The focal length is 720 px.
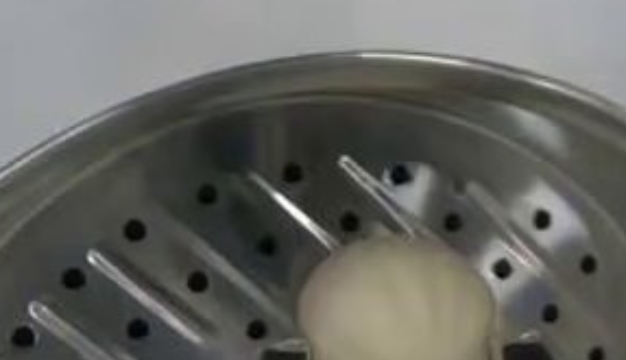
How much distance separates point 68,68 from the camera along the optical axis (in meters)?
0.362

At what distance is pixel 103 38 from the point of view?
36.4cm

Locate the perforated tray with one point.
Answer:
(103, 324)

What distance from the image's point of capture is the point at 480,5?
394 millimetres

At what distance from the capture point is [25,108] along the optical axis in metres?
0.359

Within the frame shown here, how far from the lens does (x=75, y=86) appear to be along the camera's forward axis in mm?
363

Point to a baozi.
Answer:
(395, 328)

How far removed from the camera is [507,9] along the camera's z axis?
39.7 cm

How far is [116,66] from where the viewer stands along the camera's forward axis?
36.5 centimetres
